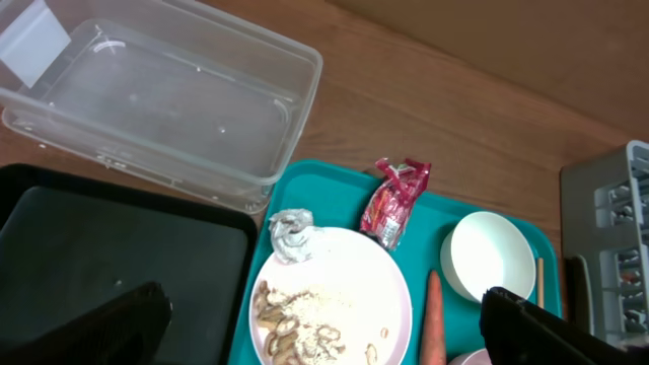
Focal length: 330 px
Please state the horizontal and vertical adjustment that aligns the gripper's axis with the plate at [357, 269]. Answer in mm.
right: 39 millimetres, down: 196 millimetres
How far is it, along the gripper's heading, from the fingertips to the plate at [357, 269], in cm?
approximately 24.2 centimetres
